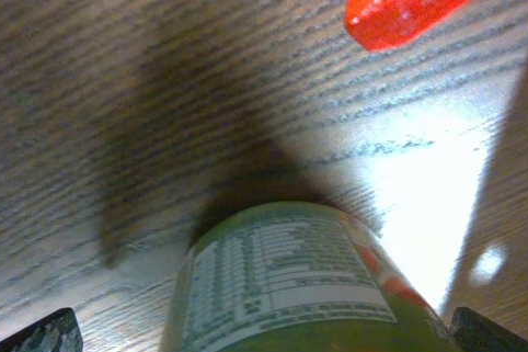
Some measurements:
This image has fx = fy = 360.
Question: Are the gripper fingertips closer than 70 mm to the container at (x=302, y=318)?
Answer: Yes.

